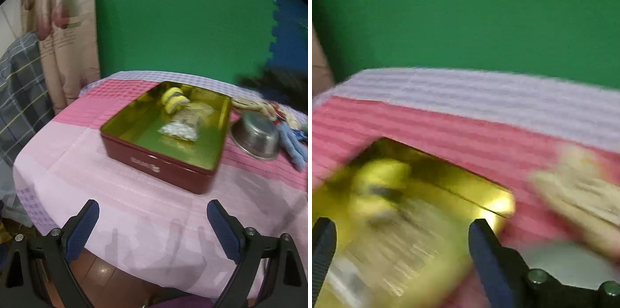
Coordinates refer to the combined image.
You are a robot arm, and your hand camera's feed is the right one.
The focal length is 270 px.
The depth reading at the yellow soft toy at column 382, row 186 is 24 cm.
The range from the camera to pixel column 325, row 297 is 20 cm.
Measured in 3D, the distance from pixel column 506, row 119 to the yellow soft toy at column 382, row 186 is 20 cm.
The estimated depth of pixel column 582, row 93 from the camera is 38 cm.
